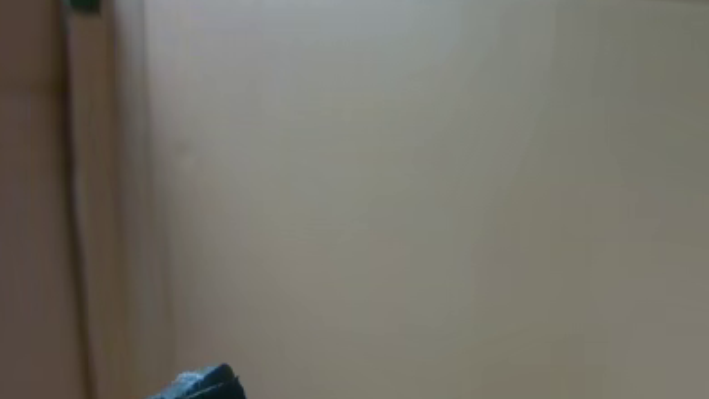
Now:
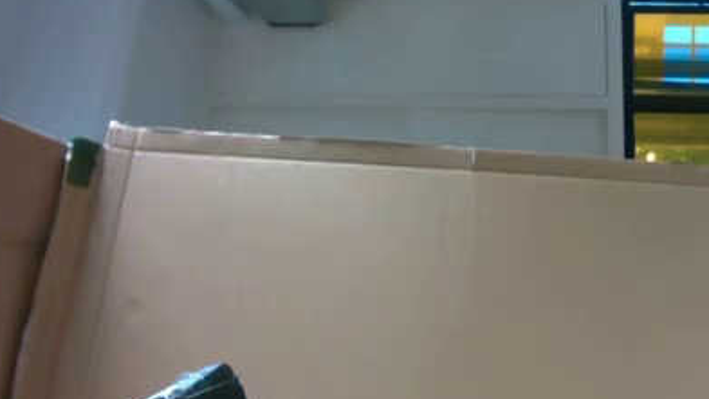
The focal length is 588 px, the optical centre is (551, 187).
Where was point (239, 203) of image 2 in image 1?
[270, 32]
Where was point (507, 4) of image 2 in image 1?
out of view
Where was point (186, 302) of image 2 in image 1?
[234, 148]
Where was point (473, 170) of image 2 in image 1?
out of view
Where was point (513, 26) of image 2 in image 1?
out of view
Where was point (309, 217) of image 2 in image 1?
[353, 51]
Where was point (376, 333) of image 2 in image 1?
[441, 188]
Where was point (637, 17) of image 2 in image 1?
out of view
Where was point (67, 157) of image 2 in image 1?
out of view
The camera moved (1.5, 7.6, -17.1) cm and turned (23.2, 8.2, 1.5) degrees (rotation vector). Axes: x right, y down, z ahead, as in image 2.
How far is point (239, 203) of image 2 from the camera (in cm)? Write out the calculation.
Same point in image 1: (270, 32)
Lens distortion: small
Corrected for the turn = (270, 32) rotated by (-23.2, -8.2, -1.5) degrees = (164, 281)
Disparity in y = 281 - 203 = 78 px
Pixels from centre = 281 - 187 = 94 px
Depth = (focal length × move down - pixels from centre × move ahead) / disparity = (588 × 7.6 - 94 × (-17.1)) / 78 = (4468.8 - (-1607.4)) / 78 = 6076.2 / 78 = 77.9 cm
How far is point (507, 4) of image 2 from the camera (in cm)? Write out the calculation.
Same point in image 1: out of view, so can't triangulate
Estimated depth ≈ 260.6 cm
